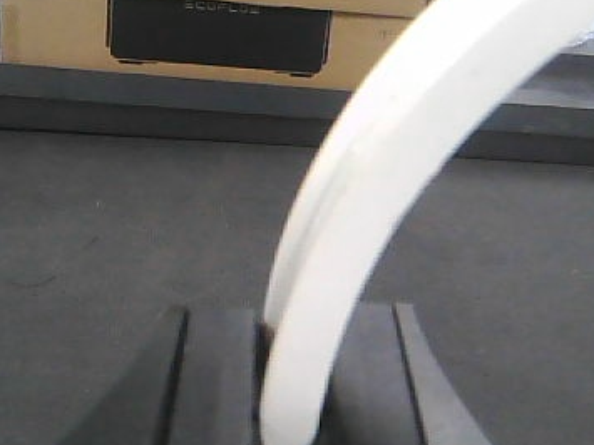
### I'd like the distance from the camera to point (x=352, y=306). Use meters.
Depth: 0.095m.

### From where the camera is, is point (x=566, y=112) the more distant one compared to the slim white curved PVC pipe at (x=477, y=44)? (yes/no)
Yes

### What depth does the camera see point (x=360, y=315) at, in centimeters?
10.5cm from the camera.

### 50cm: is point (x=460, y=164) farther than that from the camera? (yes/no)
Yes

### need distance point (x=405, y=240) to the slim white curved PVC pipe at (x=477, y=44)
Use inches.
approx 29.2in

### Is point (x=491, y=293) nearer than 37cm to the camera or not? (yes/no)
No

